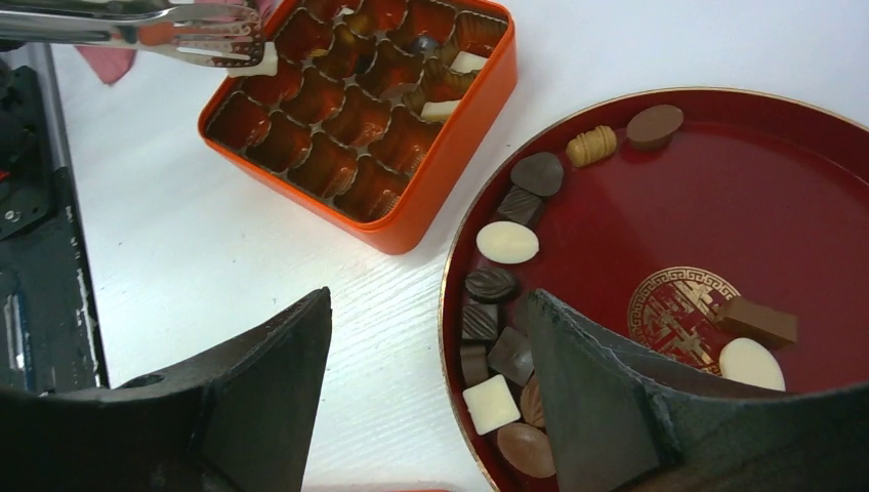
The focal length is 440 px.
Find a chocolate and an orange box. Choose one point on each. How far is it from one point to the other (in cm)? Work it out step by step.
Chocolate: at (538, 171), depth ≈ 29.8 cm
Orange box: at (321, 127), depth ≈ 31.7 cm
Difference in the image plane ≈ 15.5 cm
Depth difference = 31.7 - 29.8 = 1.9 cm
Distance = √(difference in the image plane² + depth difference²) = √(15.5² + 1.9²) = 15.6 cm
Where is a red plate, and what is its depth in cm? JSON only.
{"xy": [704, 220], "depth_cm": 28.4}
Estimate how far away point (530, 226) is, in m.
0.30
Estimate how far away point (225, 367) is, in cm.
8.2
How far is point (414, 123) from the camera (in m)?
0.31
